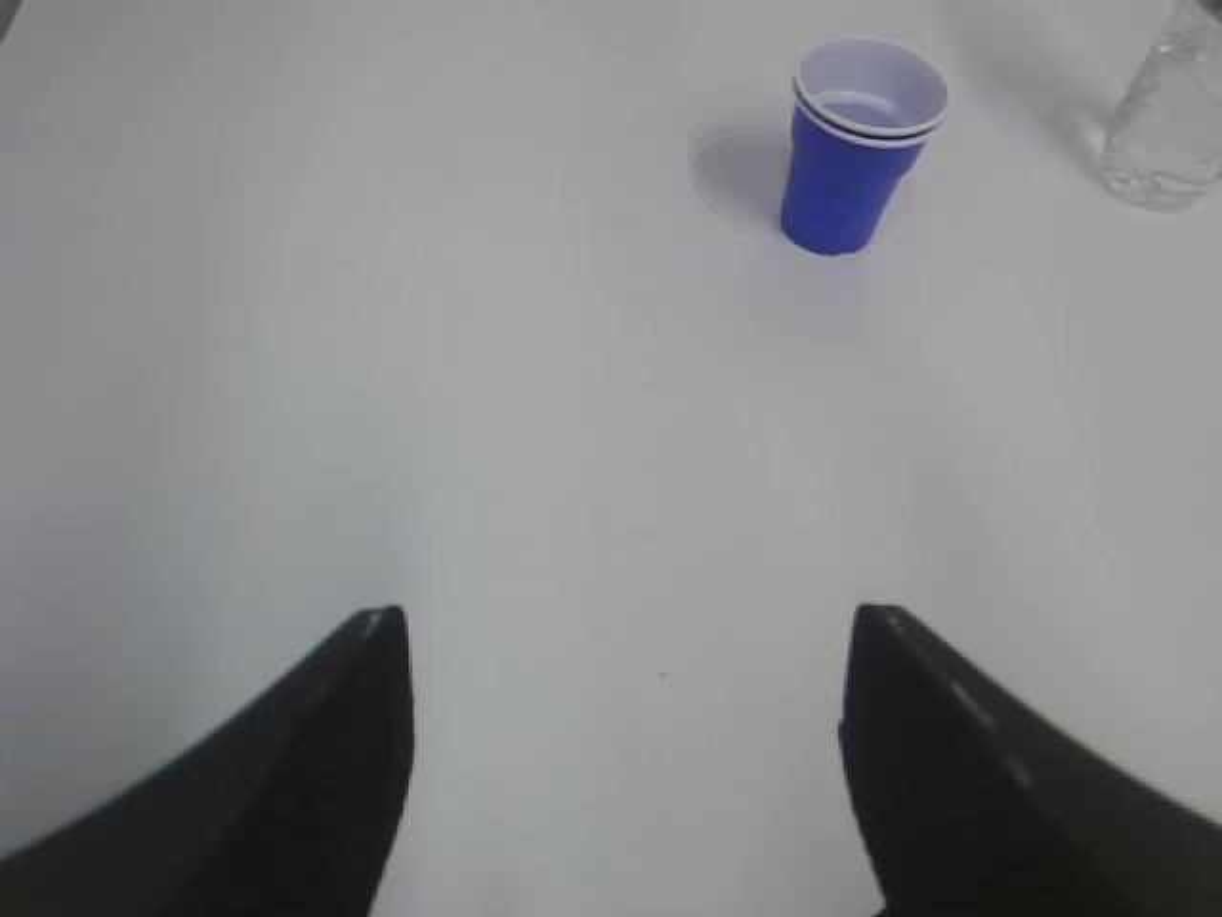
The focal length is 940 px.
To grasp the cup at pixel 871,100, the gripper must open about 5.9 centimeters.
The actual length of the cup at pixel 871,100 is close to 10.4 centimeters.
